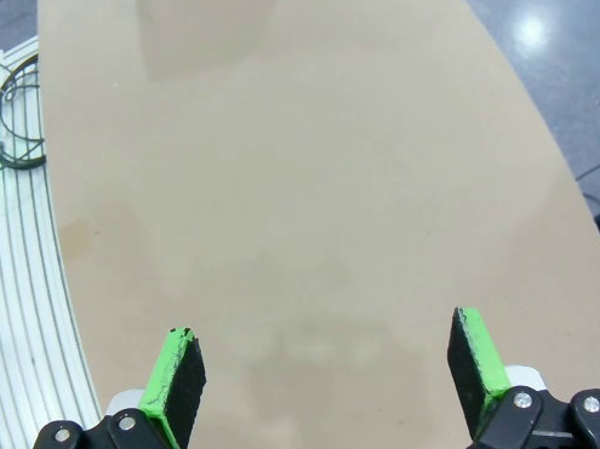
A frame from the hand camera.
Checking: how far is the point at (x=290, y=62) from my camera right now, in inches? about 19.6 in
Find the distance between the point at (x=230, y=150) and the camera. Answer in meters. about 0.458 m
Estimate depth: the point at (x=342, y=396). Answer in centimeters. about 38.4 cm
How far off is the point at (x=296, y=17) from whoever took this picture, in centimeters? about 52.0 cm
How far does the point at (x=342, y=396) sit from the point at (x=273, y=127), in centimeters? about 28.4 cm
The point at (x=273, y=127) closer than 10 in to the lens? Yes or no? no
